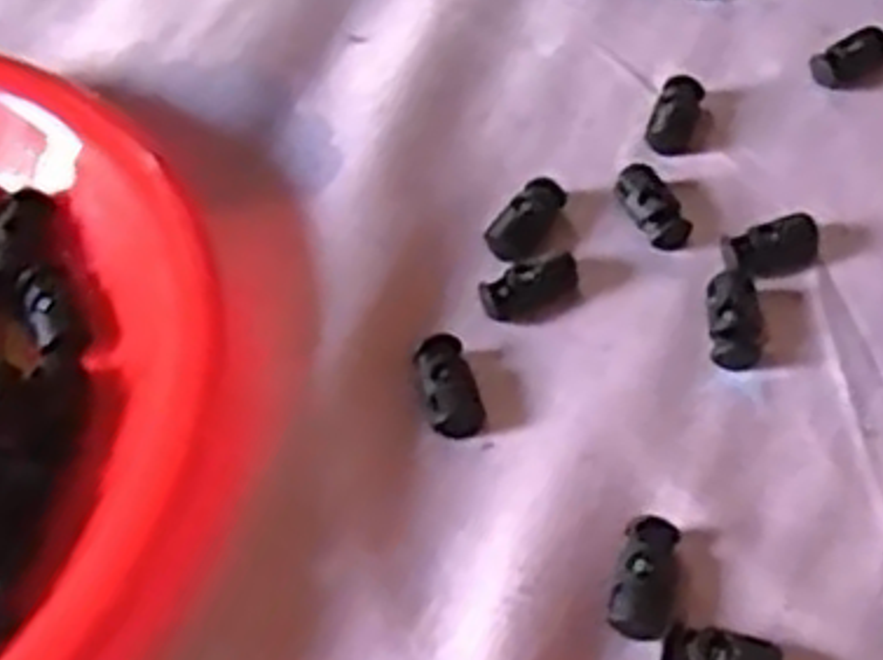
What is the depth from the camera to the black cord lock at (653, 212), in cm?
41.2
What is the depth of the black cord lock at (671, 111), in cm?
44.0
